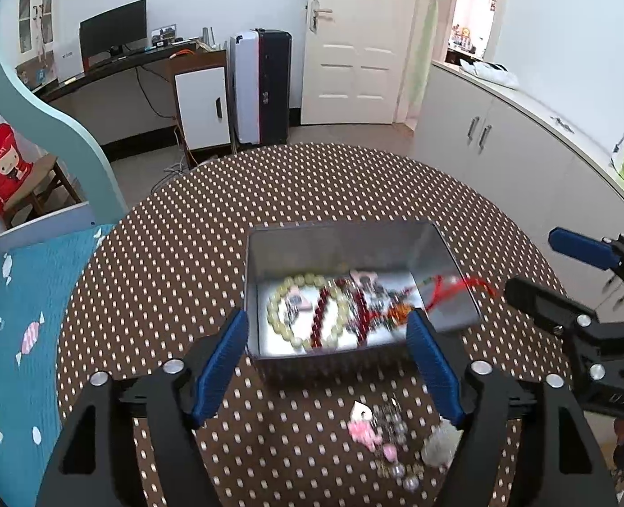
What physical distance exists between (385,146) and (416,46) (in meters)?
0.940

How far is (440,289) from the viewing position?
0.614 feet

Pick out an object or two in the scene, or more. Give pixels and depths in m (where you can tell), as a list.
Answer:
- round table [156,265]: 0.250 m
- dark red bead bracelet [319,320]
- blue patterned bed cover [12,333]
- pale green bead bracelet [274,310]
- silver metal tin [341,243]: 0.215 m

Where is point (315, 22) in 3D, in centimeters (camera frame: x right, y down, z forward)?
(-0.2, -157.8, 141.0)

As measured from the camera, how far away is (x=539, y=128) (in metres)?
0.592

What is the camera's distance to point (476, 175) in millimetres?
943

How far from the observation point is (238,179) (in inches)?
13.70

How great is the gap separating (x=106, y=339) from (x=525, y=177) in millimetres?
1109

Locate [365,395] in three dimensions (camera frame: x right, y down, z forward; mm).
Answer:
(38, 105, 183)

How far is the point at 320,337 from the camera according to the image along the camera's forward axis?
20.7 centimetres

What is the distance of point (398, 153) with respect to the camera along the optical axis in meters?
1.849

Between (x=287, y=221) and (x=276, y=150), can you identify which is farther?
(x=276, y=150)

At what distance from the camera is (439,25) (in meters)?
1.537

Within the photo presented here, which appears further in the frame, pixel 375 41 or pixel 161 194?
pixel 375 41

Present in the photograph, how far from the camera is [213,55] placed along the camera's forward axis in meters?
1.053

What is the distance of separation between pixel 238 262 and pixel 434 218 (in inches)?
9.15

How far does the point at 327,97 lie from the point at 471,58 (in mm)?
3815

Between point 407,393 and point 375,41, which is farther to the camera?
point 375,41
